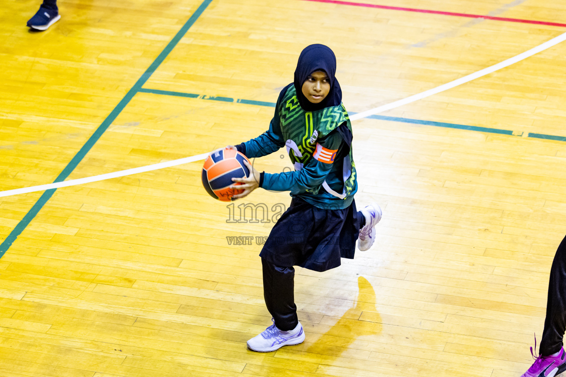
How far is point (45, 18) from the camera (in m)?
12.48
